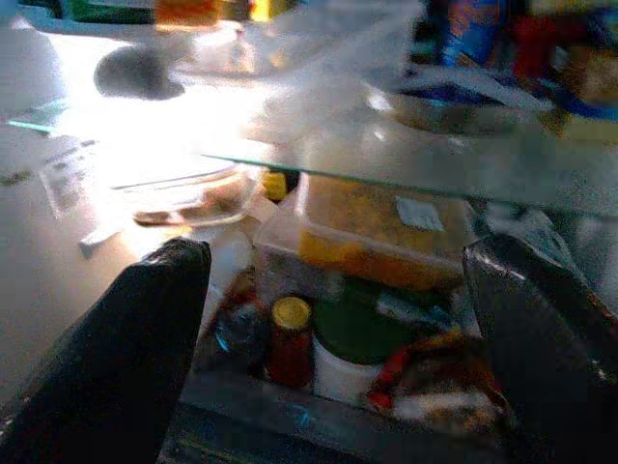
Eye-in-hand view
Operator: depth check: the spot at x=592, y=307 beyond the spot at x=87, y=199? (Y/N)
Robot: N
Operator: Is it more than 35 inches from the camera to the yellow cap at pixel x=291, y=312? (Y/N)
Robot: N
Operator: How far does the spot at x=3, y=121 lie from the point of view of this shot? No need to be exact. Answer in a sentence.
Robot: The distance between the camera and the spot at x=3, y=121 comes out to 11 inches.
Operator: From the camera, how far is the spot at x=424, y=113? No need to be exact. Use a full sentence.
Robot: The z-distance from the camera to the spot at x=424, y=113 is 12 inches.
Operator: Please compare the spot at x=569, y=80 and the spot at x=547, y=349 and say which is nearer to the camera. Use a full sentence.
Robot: Depth-wise, of the spot at x=569, y=80 and the spot at x=547, y=349, the nearer is the spot at x=547, y=349.
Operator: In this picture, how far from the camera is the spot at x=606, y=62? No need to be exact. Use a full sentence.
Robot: Seen from the camera, the spot at x=606, y=62 lies at a depth of 11 inches.
